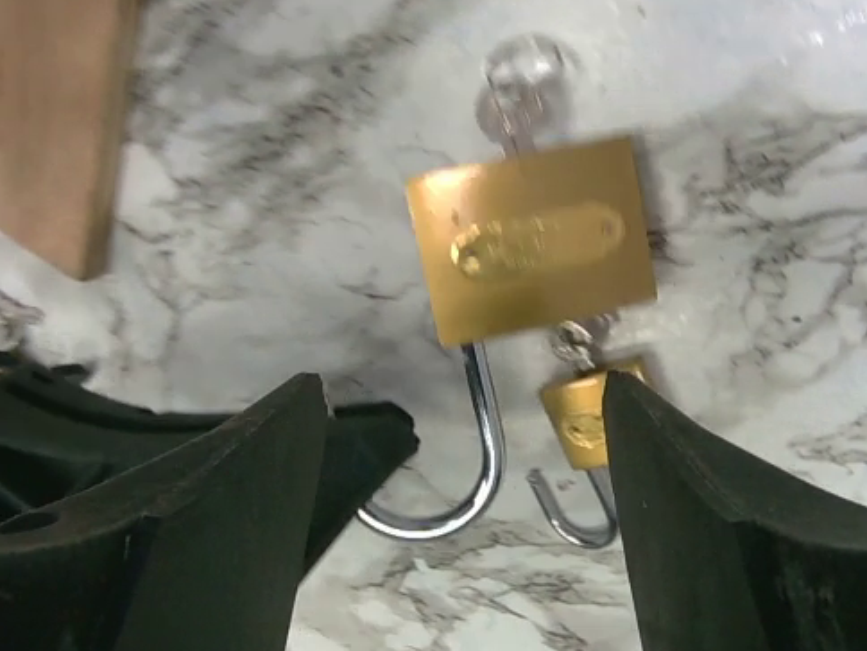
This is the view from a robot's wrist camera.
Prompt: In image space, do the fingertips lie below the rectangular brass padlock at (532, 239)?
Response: Yes.

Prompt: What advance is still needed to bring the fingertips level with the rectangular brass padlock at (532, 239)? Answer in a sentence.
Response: Projected onto the approach axis, the distance from the fingertips to the rectangular brass padlock at (532, 239) comes to 5.8 centimeters.

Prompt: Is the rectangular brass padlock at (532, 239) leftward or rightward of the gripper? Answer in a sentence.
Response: To center on the rectangular brass padlock at (532, 239), the arm must translate right.

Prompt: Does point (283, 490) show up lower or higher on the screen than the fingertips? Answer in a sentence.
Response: Point (283, 490) is lower in the photo.

